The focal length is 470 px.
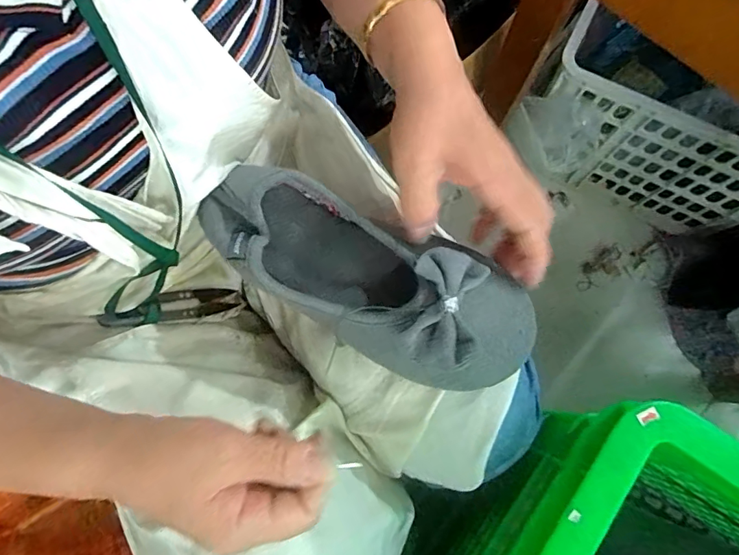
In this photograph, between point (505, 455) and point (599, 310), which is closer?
point (505, 455)

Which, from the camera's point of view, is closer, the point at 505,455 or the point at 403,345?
the point at 403,345

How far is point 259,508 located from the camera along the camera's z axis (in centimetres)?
24.6

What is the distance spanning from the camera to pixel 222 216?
32.4 cm

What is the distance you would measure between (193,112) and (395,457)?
276 millimetres

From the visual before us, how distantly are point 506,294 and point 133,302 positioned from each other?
0.261 m

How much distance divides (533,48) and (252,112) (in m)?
0.352

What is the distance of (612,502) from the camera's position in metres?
0.268

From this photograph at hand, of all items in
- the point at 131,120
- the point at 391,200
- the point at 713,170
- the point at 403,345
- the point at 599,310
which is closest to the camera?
the point at 131,120

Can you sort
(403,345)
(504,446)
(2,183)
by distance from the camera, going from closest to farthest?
(2,183) < (403,345) < (504,446)

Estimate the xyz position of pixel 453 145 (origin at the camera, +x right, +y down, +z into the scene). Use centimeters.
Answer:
(4.8, -7.6, 27.2)

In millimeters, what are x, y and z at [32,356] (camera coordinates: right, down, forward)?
(-257, 61, 362)

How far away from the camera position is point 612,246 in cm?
84.4

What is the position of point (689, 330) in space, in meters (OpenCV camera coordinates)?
(0.547, 0.090, 0.810)

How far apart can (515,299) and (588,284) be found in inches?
24.02

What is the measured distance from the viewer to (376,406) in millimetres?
348

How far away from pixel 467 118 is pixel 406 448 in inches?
9.13

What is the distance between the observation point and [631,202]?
2.780ft

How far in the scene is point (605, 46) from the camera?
0.660 metres

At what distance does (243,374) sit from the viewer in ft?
1.220

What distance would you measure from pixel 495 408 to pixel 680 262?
0.658m

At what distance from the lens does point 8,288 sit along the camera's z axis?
12.43 inches
